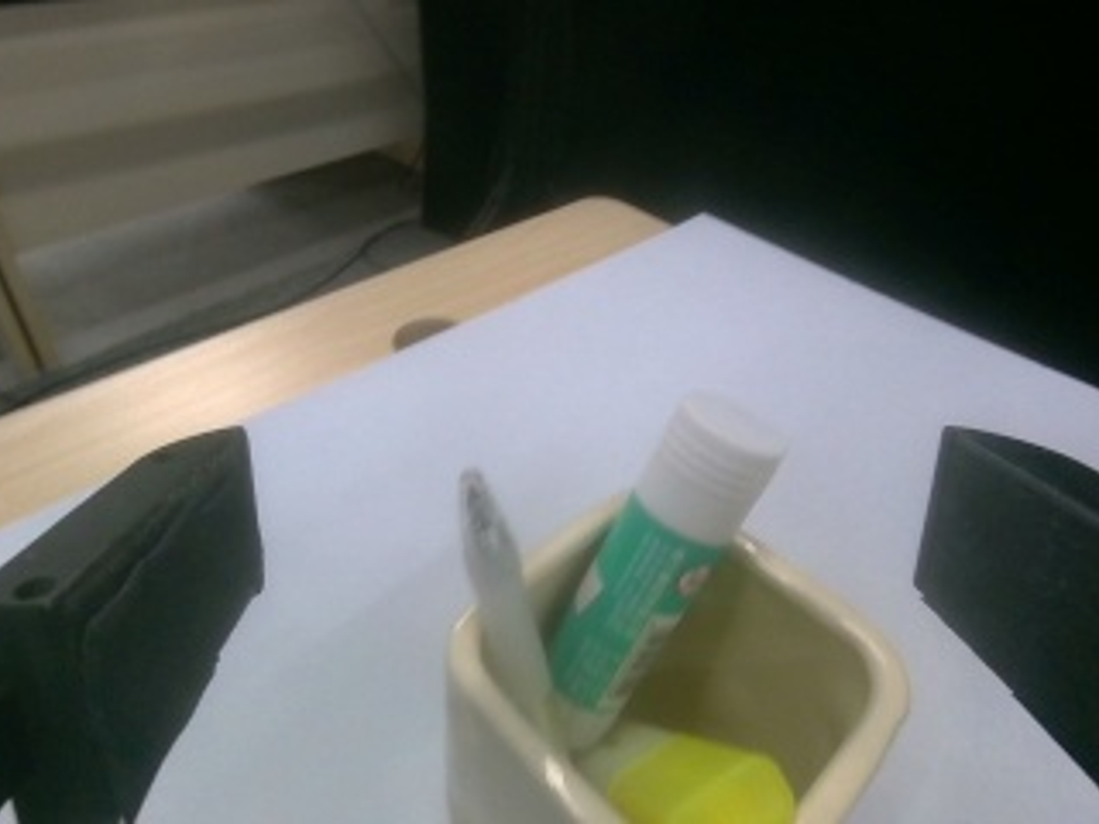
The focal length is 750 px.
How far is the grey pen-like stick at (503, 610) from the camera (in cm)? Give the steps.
Physical size ≈ 1.2 cm
Endpoints: (477, 617), (531, 604)
Size in pixels = √((531 − 477)² + (617 − 604)²) = 56 px
Distance = focal length × physical size / size in pixels = 750 × 1.2 / 56 = 16.1 cm
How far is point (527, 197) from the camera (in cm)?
155.3
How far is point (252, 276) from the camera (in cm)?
168.3
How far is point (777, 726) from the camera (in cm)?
19.5
